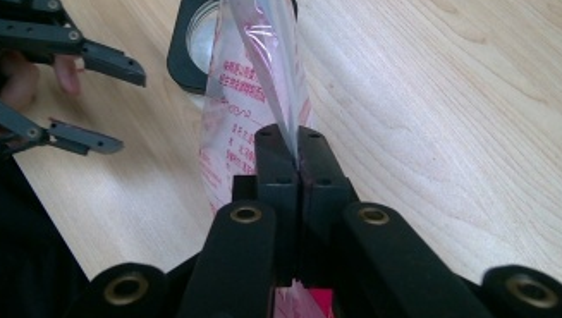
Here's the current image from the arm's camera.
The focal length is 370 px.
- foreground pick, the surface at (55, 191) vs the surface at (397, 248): surface at (397, 248)
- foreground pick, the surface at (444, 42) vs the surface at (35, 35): surface at (35, 35)
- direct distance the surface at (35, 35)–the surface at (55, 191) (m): 0.14
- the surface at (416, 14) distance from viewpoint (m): 0.31
